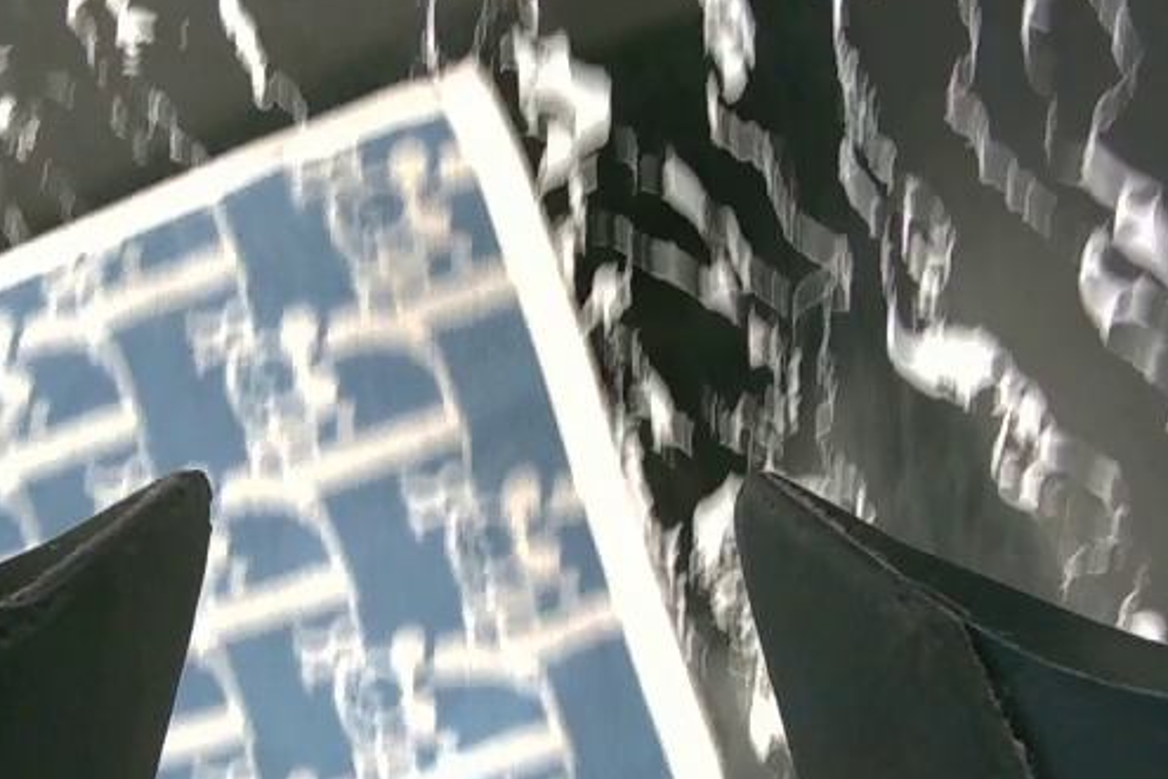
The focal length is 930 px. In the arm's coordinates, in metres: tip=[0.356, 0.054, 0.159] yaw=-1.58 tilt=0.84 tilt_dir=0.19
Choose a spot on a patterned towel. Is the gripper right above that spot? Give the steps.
Patterned towel: pixel (326, 319)
Going straight down, the gripper lands at: (575, 415)
Error right in the picture ≈ -0.081 m
Error up in the picture ≈ 0.030 m
Picture right, in the arm's axes = (cos(yaw), sin(yaw)) = (cos(-1.58), sin(-1.58)) = (-0.009, -1.000)
Picture up, in the arm's axes = (-sin(yaw), cos(yaw)) = (1.000, -0.009)
Move = error right × picture right + error up × picture up = -0.081 × (-0.009, -1.000) + 0.030 × (1.000, -0.009) = (0.031, 0.081) m
Target = tip + move = (0.356, 0.054) + (0.031, 0.081) = (0.387, 0.135) m
Distance to move = √(0.031² + 0.081²) = 0.087 m
Lined up (within 0.02 m)? 0.087 ≥ 0.02, so no
